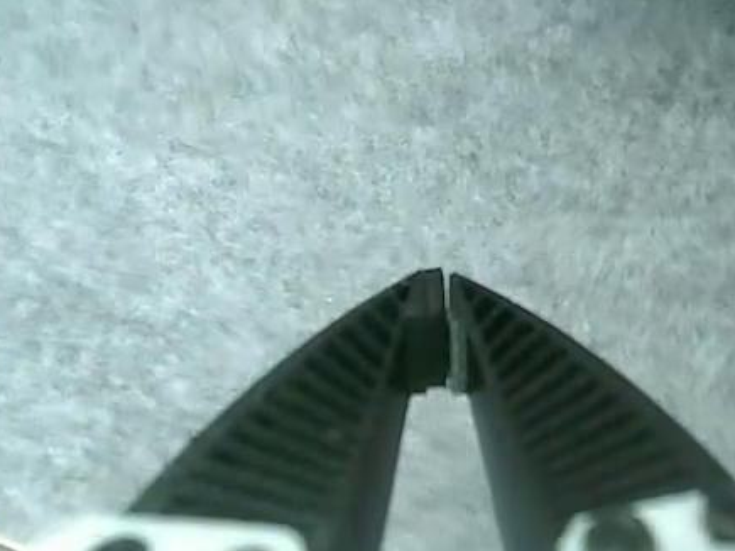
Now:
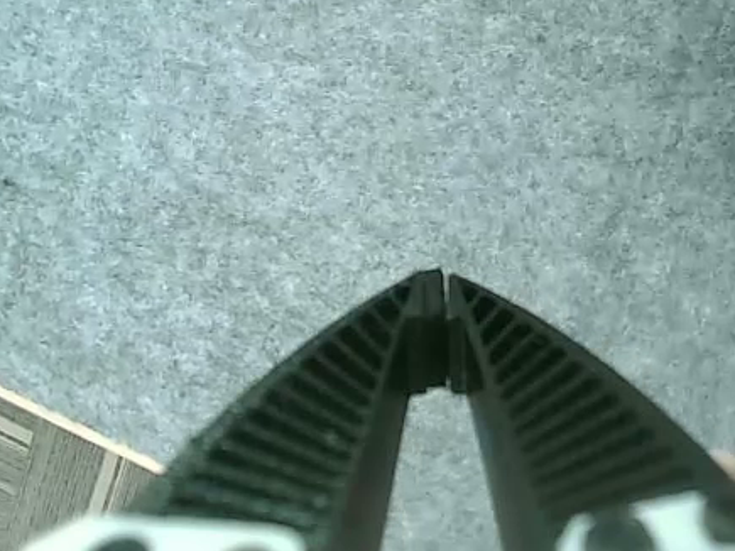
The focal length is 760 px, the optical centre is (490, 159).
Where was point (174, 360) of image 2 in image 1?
[42, 455]
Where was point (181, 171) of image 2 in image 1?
[40, 262]
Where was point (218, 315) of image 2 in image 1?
[92, 413]
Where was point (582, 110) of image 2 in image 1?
[512, 236]
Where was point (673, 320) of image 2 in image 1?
hidden
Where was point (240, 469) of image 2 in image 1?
on the gripper
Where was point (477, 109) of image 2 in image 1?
[398, 224]
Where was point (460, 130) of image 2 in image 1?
[378, 245]
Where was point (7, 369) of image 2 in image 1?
out of view
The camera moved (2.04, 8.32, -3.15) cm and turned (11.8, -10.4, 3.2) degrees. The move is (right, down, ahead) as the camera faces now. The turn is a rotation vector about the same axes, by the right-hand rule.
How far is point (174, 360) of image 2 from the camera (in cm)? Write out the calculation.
Match in image 1: (42, 455)
Lens distortion: small
Without the rotation = (42, 455) rotated by (-11.8, 10.4, -3.2) degrees = (197, 640)
Shift in y = 640 − 360 = 280 px
Pixels from centre = 640 − 159 = 481 px
Depth = (focal length × move down − pixels from centre × move ahead) / shift = (760 × 8.32 − 481 × (-3.15)) / 280 = (6323.2 − (-1515.15)) / 280 = 7838.35 / 280 = 28.0 cm
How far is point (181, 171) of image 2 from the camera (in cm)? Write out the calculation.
Match in image 1: (40, 262)
Lens distortion: small
Without the rotation = (40, 262) rotated by (-11.8, 10.4, -3.2) degrees = (203, 433)
Shift in y = 433 − 171 = 262 px
Pixels from centre = 433 − 159 = 274 px
Depth = (focal length × move down − pixels from centre × move ahead) / shift = (760 × 8.32 − 274 × (-3.15)) / 262 = (6323.2 − (-863.1)) / 262 = 7186.3 / 262 = 27.4 cm
